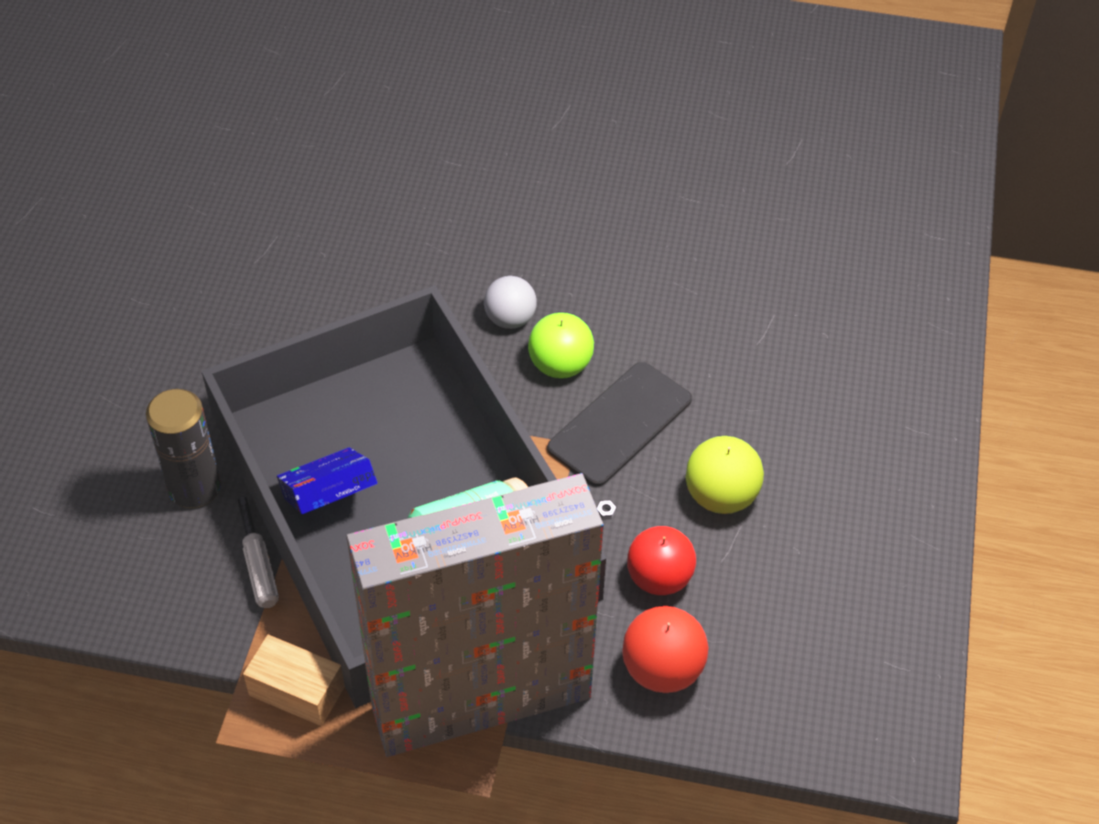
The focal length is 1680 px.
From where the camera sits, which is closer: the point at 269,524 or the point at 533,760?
the point at 269,524

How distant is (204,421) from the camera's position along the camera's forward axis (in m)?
1.611

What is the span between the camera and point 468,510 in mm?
1336

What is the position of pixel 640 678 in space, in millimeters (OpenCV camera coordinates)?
(83, 244, 1535)

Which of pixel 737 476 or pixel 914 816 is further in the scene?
pixel 737 476

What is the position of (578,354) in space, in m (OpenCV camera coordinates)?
(0.030, -0.060, 1.753)

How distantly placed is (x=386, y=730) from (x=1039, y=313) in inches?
61.24

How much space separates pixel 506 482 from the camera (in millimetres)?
1613

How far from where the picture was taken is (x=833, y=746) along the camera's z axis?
1.538m

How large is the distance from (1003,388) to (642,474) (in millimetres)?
1042

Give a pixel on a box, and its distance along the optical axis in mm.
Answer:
(326,480), 1621 mm

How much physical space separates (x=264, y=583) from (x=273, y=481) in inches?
5.24

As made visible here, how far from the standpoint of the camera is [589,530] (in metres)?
1.330

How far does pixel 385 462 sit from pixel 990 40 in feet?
3.247

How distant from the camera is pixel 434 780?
1511 mm

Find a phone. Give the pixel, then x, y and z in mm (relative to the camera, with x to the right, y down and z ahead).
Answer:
(619, 423), at (73, 12, 1748)

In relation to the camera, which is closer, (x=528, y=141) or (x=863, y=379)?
(x=863, y=379)

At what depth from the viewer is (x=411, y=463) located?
171.9 centimetres

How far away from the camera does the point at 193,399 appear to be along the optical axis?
1601mm
